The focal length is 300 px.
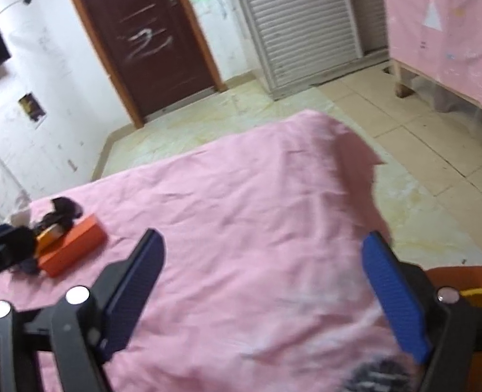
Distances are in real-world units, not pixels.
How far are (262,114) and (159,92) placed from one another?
1070 millimetres

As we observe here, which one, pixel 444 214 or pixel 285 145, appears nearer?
pixel 285 145

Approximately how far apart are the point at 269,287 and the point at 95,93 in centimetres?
266.6

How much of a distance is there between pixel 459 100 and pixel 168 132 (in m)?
2.037

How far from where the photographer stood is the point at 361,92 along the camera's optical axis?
1.734 metres

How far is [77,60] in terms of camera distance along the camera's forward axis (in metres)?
2.084

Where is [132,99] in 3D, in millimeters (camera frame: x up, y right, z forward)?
(832, -986, 2439)

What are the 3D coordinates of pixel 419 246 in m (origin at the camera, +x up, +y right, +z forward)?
(-0.196, 0.618, 0.906)

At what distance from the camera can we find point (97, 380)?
0.161 ft

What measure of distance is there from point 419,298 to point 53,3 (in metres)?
2.800

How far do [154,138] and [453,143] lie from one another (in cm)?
207.5

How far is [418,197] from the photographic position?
1051mm

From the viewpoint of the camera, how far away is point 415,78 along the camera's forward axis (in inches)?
53.31

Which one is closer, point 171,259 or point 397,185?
point 171,259

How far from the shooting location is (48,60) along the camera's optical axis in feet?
5.841

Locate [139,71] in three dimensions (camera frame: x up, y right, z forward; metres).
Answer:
(1.050, -0.901, 2.319)

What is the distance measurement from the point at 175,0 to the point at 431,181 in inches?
87.67

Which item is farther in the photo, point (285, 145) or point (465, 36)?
point (465, 36)

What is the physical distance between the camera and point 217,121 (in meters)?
2.104

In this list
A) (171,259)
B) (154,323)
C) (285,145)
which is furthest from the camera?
(285,145)

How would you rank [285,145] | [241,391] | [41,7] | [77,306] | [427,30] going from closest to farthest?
[77,306] < [241,391] < [285,145] < [427,30] < [41,7]

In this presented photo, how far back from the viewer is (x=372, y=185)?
1.236 ft

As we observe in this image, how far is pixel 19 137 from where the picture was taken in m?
1.336
